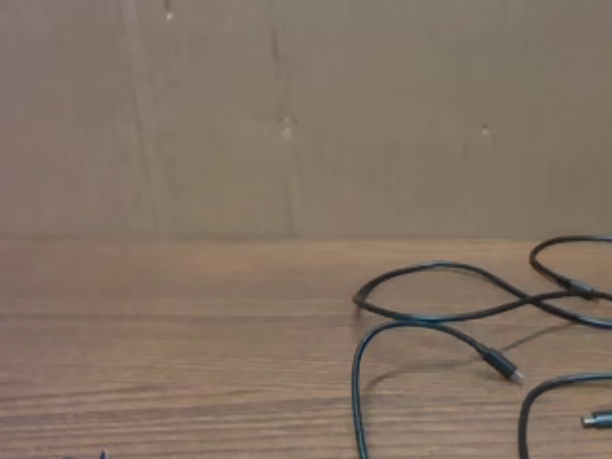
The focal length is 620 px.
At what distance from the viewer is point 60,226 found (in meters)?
0.726

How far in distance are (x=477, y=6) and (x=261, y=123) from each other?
231mm

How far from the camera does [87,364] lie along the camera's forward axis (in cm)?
47.9

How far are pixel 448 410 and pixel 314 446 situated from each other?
3.41 inches

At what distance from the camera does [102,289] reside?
0.593m

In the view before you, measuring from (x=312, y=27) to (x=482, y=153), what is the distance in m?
0.195

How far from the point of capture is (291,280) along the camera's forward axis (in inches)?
22.46

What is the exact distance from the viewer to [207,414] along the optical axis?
1.339 ft

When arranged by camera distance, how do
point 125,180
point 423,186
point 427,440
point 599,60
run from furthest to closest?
point 125,180, point 423,186, point 599,60, point 427,440

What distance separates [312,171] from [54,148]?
0.269 metres

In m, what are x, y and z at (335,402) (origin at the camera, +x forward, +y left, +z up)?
(0.401, -0.020, -0.112)

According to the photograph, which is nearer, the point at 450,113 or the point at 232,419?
the point at 232,419

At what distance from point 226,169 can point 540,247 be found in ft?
1.060

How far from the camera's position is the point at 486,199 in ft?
1.959

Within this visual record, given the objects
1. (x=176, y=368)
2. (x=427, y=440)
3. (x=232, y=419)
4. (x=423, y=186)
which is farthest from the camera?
(x=423, y=186)

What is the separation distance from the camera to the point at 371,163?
0.613m

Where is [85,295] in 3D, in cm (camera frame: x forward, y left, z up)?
(58.4, 19.0, -5.9)

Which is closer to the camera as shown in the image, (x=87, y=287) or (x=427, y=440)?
(x=427, y=440)

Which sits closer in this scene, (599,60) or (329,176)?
(599,60)

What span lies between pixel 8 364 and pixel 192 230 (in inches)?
9.47

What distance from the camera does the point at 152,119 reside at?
0.655 metres

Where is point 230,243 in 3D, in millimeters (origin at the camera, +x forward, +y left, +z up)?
(665, 74, -16)

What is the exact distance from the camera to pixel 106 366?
1.553 ft
